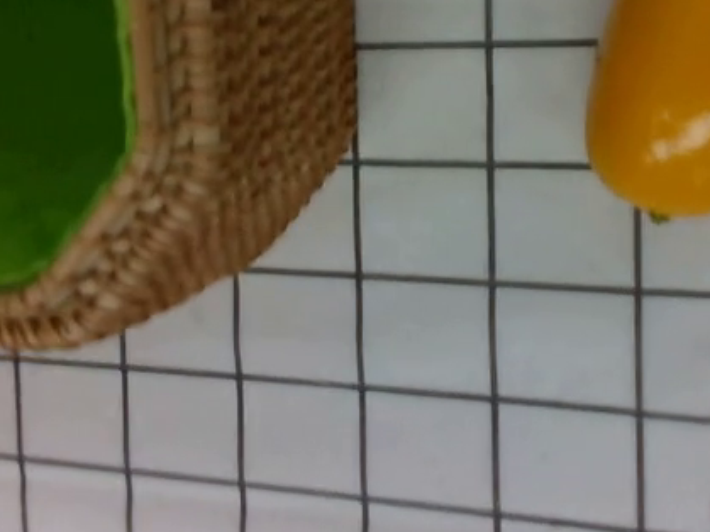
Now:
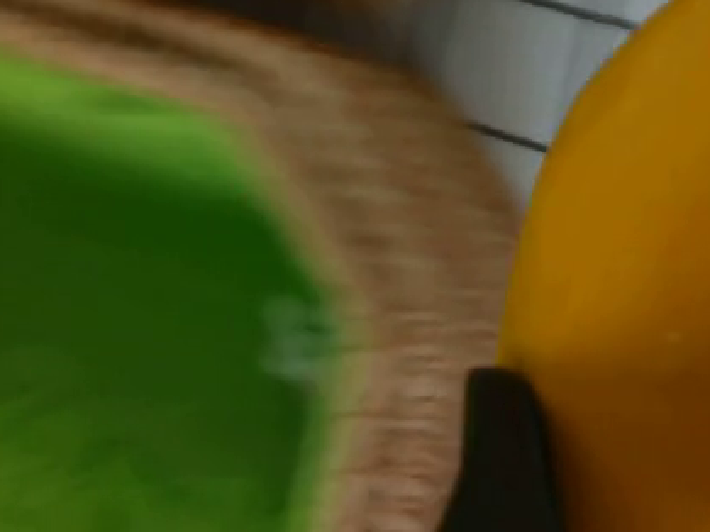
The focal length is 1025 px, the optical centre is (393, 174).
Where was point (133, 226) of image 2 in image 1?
out of view
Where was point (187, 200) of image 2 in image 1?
out of view
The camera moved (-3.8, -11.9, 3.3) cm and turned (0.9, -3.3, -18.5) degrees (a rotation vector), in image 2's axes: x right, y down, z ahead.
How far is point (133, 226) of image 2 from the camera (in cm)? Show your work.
In image 1: out of view, so can't triangulate
Depth ≈ 35.5 cm
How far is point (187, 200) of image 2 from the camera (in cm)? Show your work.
In image 1: out of view, so can't triangulate
Depth ≈ 34.9 cm
